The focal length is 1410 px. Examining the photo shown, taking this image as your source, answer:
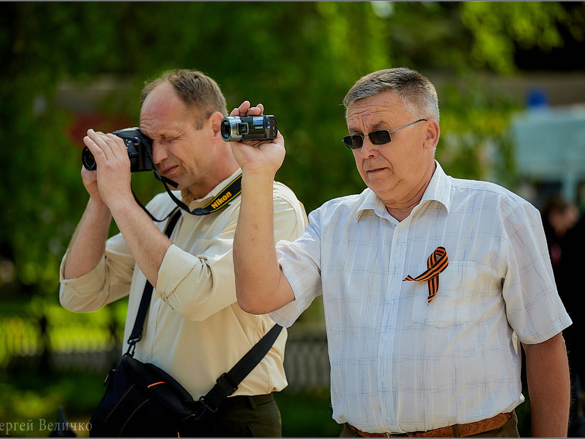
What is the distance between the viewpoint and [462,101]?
43.2ft

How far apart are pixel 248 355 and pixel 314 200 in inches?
288

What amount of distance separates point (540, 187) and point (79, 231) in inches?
629

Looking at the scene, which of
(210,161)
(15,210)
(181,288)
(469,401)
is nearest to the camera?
(469,401)

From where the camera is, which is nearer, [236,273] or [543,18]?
[236,273]

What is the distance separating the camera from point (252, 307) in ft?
14.3

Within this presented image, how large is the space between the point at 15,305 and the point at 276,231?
631 inches

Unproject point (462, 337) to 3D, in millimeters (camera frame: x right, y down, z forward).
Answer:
(494, 342, 4101)

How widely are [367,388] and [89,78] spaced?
8.91 meters

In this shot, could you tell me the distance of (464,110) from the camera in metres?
13.0

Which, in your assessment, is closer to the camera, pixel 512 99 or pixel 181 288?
pixel 181 288

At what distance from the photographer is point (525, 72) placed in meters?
35.2

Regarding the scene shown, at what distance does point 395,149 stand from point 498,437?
0.93 meters

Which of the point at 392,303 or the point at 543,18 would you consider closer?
the point at 392,303

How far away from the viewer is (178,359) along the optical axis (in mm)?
5321

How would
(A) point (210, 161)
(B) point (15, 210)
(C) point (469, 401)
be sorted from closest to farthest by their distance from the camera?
(C) point (469, 401)
(A) point (210, 161)
(B) point (15, 210)

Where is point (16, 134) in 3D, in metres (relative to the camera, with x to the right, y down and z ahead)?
(-2.40, -0.74, 12.29)

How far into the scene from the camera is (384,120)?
4.38m

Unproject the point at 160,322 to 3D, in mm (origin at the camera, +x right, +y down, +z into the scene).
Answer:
(-513, 401, 5509)

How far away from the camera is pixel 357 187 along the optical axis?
41.6ft

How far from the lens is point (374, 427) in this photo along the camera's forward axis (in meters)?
4.17

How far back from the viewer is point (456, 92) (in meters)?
13.2

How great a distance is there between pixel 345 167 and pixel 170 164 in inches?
271
